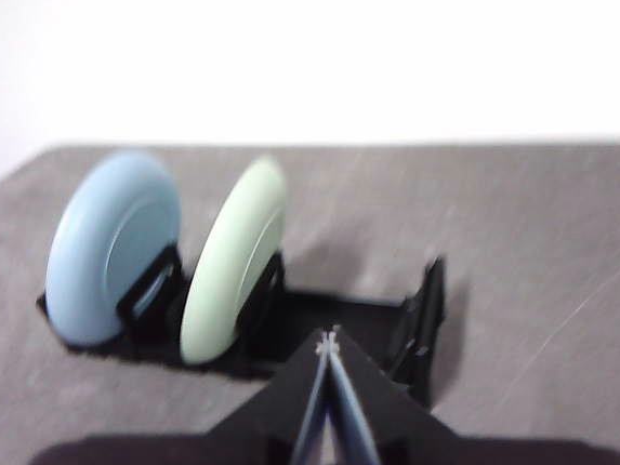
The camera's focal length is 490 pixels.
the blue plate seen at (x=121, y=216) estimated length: 18.7 centimeters.
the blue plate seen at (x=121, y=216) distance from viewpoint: 44.9 centimeters.
